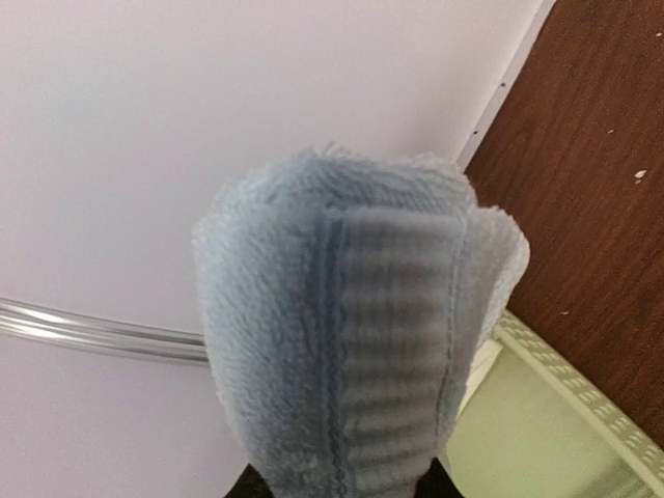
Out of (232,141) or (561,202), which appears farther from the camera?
(232,141)

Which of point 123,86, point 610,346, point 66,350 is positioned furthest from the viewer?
point 66,350

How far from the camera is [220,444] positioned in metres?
0.345

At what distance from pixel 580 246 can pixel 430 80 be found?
224mm

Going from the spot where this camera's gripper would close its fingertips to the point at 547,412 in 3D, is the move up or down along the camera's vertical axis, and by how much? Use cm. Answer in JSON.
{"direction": "down", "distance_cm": 6.8}

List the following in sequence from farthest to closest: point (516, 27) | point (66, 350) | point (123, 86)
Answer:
1. point (66, 350)
2. point (516, 27)
3. point (123, 86)

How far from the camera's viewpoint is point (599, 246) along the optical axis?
8.71 inches

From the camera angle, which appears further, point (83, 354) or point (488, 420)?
point (83, 354)

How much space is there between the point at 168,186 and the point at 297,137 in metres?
0.136

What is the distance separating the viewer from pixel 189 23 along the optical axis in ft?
0.759

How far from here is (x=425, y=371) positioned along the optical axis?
61 millimetres

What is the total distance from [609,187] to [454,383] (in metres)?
0.258

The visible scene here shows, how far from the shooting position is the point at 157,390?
1.186ft

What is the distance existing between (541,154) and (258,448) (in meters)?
0.329

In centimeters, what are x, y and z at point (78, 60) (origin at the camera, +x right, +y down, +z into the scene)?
(-22.9, -17.4, 21.1)

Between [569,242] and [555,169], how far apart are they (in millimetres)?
69

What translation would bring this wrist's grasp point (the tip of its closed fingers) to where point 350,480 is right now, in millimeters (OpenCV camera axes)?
(1, -14, -39)

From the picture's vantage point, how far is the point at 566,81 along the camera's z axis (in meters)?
0.257

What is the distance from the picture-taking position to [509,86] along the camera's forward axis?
32.0 centimetres

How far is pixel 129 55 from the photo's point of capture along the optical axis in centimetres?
22.8

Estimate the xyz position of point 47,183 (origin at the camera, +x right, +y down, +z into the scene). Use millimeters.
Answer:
(-292, -76, 257)

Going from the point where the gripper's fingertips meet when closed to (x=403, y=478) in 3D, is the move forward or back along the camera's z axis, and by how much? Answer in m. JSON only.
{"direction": "back", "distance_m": 0.035}

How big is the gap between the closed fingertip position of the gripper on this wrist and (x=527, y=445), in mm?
228

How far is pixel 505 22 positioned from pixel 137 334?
1.905 feet

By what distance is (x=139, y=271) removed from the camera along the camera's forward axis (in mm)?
349

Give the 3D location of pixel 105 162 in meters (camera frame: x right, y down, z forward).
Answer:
(-0.224, -0.093, 0.272)

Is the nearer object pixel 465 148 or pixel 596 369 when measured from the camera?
pixel 596 369
